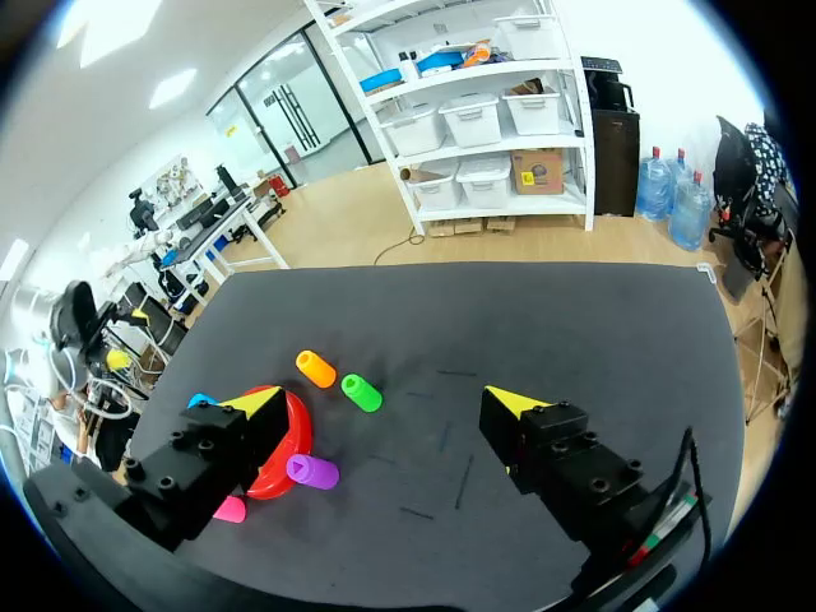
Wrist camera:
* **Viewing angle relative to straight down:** 45°
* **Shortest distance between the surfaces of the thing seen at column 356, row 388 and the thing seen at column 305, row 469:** 7cm
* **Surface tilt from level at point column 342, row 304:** 0°
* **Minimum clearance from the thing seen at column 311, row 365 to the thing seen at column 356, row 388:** 6cm
